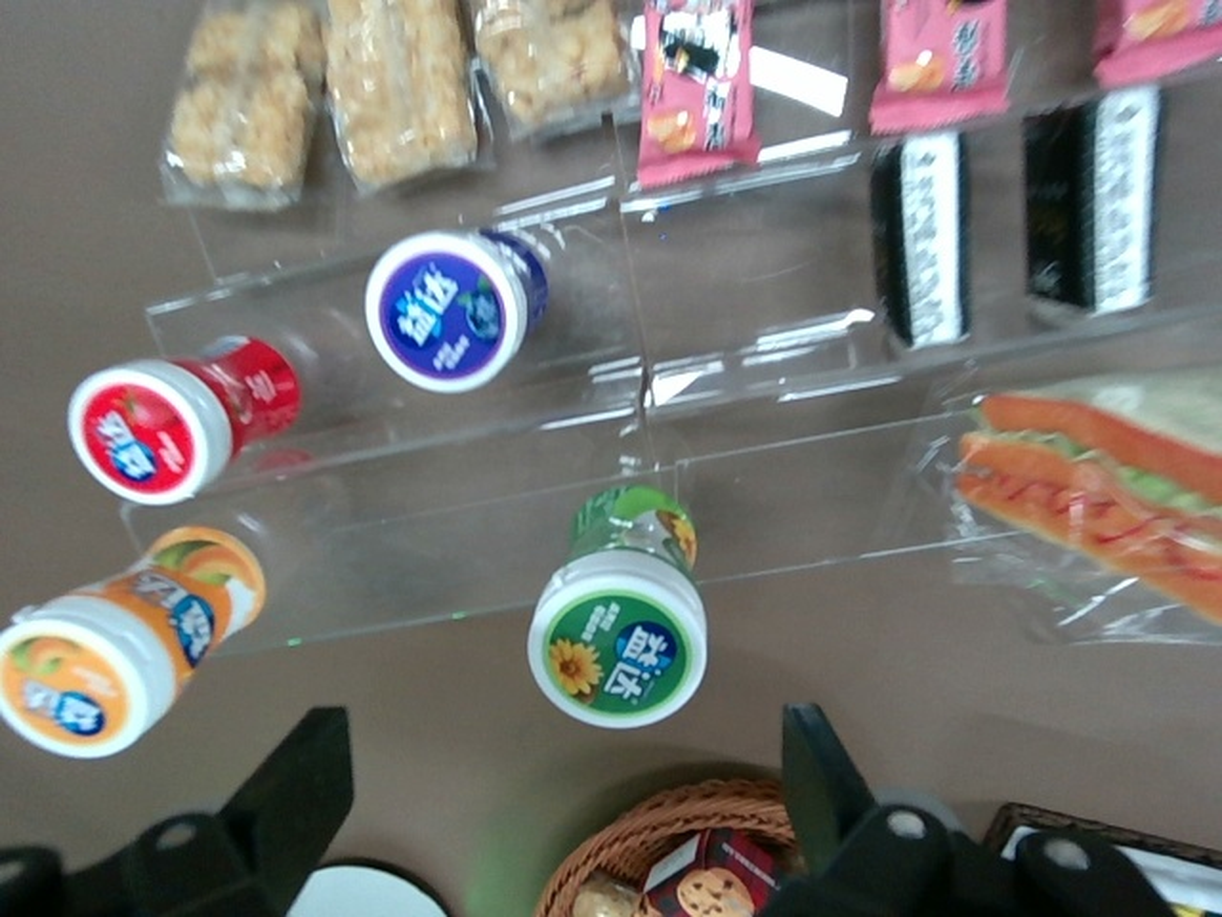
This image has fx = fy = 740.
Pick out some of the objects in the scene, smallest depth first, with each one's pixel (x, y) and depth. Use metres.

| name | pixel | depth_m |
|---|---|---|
| wrapped sandwich | [1123, 472] | 0.215 |
| orange gum bottle | [86, 671] | 0.237 |
| black snack package | [1093, 169] | 0.251 |
| black snack package | [919, 190] | 0.256 |
| pink snack package | [946, 62] | 0.311 |
| pink snack package | [695, 86] | 0.321 |
| brown wicker basket | [629, 847] | 0.484 |

